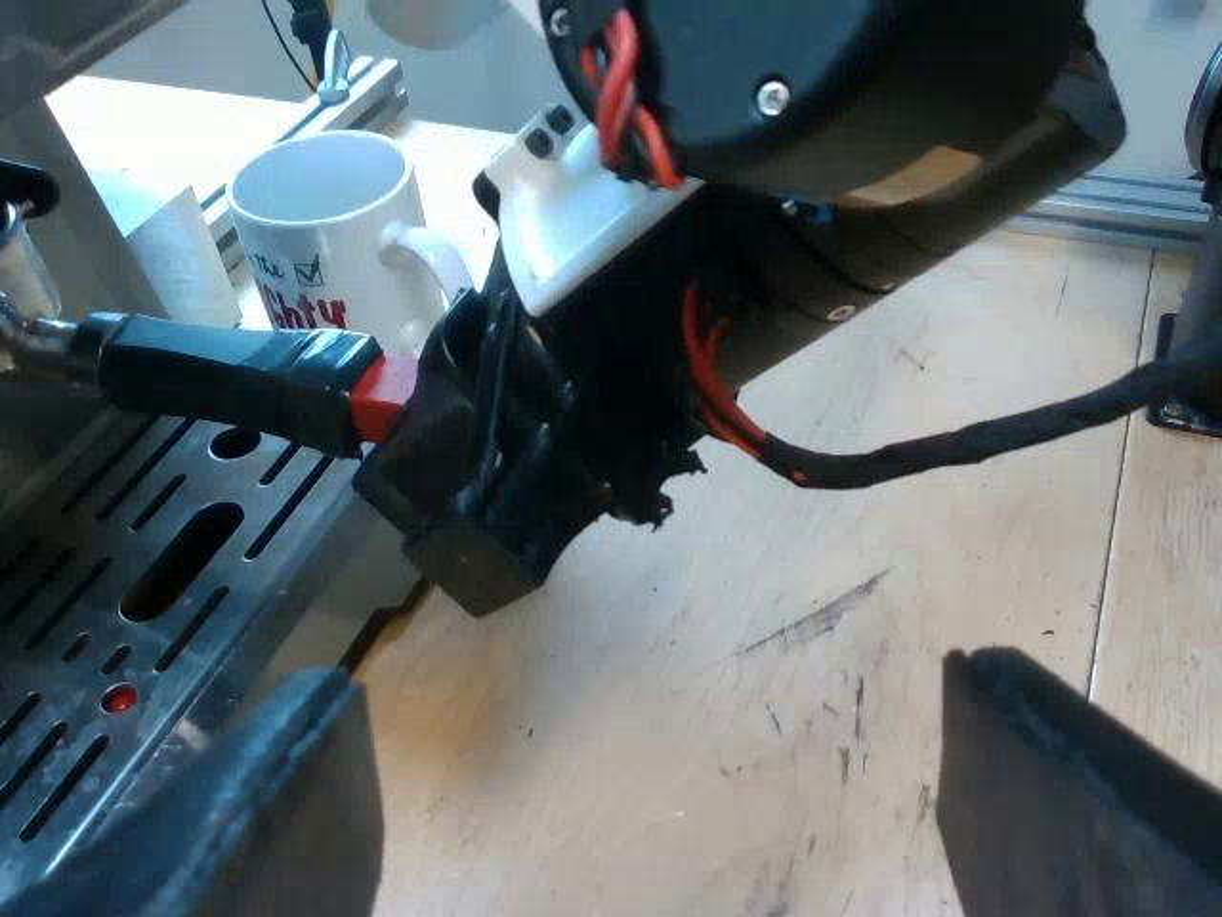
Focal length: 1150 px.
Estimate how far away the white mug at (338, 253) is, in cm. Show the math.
True size ~ 8.0 cm
Edges: (260, 293), (423, 211)
Size in pixels = sqrt((423 - 260)**2 + (293 - 211)**2) = 182 px
Depth = focal length * true size / size in pixels = 1150 * 8.0 / 182 = 50.5 cm
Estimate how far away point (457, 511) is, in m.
0.272
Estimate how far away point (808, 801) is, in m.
0.378
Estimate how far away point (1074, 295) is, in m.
0.563
